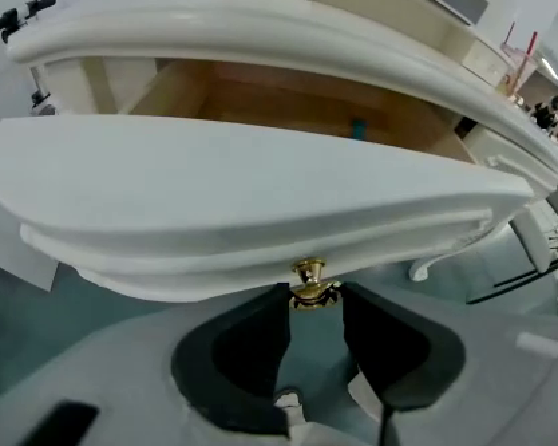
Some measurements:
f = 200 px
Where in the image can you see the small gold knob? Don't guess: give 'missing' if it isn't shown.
<311, 277>
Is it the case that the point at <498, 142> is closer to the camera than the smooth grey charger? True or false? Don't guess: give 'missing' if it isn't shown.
missing
